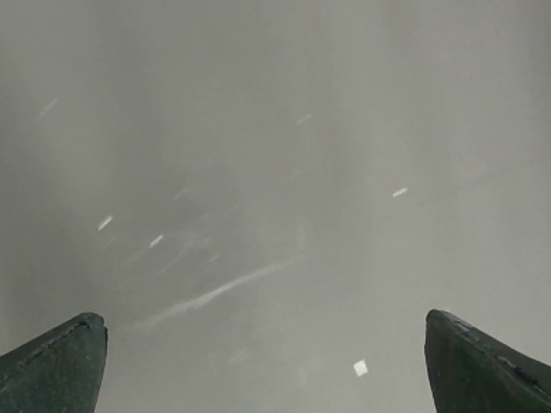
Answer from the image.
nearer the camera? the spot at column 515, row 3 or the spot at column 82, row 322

The spot at column 82, row 322.

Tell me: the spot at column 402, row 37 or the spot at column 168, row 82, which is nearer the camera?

The spot at column 168, row 82.

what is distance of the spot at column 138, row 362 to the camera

209 mm.

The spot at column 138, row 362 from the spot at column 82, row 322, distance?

84 mm.

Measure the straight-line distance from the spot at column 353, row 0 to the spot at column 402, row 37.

34 mm.

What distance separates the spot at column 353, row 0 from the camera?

267 mm.

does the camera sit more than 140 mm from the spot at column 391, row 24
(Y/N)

Y.

